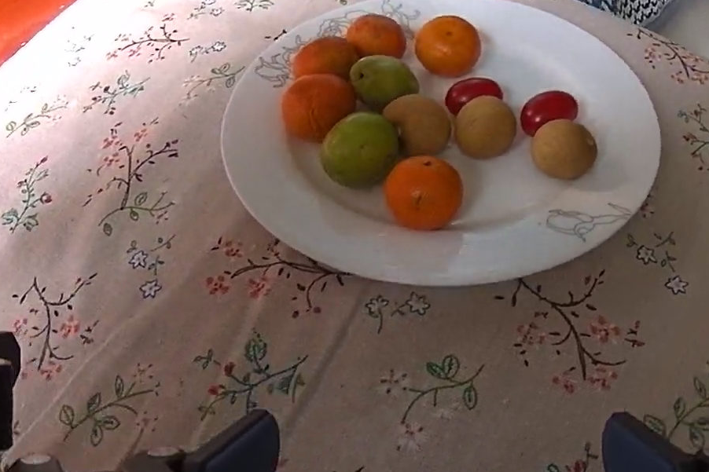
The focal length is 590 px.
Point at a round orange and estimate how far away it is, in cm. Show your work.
Location: (424, 192)
Edges: (383, 193), (463, 193)
Size in pixels = 463 - 383 = 80 px
True size ≈ 3.1 cm
Distance from the camera = focal length * true size / size in pixels = 590 * 3.1 / 80 = 22.9 cm
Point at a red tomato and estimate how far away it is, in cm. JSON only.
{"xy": [550, 107], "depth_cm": 25.4}
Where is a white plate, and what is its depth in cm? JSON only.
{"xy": [519, 224], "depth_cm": 23.4}
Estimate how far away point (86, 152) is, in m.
0.270
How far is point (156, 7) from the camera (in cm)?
34.8
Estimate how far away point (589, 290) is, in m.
0.228
